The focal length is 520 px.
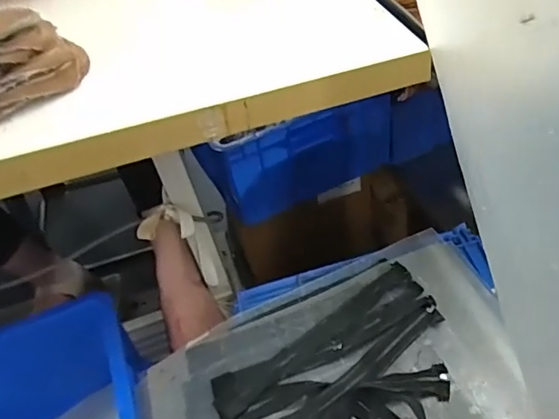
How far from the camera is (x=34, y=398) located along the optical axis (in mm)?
901

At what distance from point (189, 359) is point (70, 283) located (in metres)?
0.541

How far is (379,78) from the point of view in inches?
20.73

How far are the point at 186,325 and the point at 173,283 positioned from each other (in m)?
0.070

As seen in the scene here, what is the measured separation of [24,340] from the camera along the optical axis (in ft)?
2.797

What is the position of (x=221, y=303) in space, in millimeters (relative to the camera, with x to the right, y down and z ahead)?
(-90, 158, 933)

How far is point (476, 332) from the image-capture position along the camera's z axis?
63.7 cm

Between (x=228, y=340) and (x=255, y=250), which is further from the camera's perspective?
(x=255, y=250)

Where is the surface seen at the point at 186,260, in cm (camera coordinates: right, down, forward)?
(-13.6, 7.7, 86.1)

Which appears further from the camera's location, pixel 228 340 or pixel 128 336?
pixel 128 336

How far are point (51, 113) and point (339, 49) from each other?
333 millimetres

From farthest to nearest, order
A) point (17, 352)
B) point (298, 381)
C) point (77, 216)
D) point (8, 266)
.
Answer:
point (77, 216) > point (8, 266) > point (17, 352) > point (298, 381)

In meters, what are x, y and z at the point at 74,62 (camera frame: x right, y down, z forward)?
(-0.202, -0.152, 0.576)

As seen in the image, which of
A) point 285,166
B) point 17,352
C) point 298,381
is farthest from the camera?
point 285,166

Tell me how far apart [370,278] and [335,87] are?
1.010 feet

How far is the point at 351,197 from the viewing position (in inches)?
46.85

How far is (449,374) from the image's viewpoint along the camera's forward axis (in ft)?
2.001

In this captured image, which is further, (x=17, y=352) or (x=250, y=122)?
(x=17, y=352)

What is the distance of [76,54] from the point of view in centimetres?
57.9

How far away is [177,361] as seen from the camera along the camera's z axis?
713 millimetres

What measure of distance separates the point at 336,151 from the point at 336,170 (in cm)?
6.6

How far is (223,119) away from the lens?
0.515 meters

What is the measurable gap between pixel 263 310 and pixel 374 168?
19.98 inches
